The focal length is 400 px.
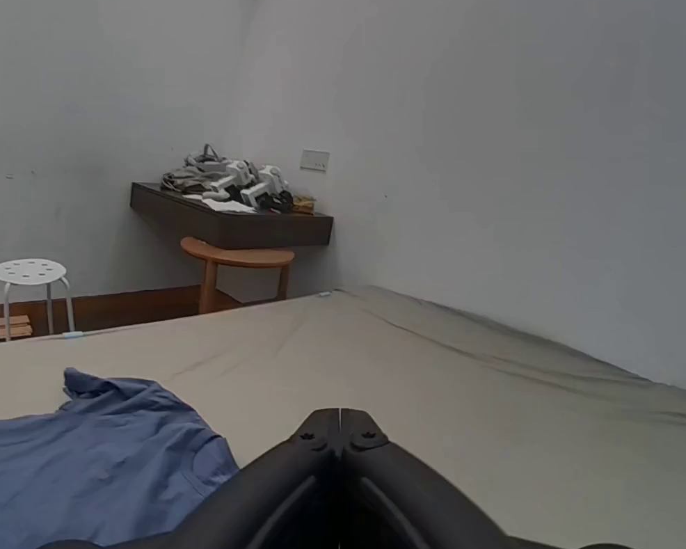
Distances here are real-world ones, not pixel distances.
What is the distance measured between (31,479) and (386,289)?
1.407 metres

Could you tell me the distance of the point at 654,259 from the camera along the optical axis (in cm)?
102.3

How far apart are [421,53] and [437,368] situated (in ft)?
4.121

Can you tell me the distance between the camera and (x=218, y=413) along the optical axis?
26.07 inches

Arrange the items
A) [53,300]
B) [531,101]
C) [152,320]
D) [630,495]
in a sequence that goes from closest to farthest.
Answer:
1. [630,495]
2. [531,101]
3. [53,300]
4. [152,320]

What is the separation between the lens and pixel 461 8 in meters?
1.318

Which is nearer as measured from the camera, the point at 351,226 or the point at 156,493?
the point at 156,493

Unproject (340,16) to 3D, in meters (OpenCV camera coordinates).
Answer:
(-0.012, -1.281, 1.692)

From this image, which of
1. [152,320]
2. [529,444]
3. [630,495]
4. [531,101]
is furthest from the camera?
[152,320]

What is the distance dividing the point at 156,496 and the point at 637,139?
152.4 cm

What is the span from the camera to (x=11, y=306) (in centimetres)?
156.8

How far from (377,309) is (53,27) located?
6.613ft

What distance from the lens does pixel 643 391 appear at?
0.948 metres

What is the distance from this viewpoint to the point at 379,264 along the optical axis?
5.577 feet

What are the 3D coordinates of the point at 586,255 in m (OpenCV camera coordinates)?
(0.820, -0.054, 1.169)

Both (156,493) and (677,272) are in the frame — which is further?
(677,272)

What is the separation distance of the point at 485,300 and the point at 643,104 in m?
0.911

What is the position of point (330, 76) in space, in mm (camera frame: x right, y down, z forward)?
(-63, -966, 1769)

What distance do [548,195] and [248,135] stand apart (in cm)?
167.1

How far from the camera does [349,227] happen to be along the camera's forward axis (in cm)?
178.2

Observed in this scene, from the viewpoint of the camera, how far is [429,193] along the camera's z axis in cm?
151.6

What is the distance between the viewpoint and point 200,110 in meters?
2.103

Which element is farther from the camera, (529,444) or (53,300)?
(53,300)
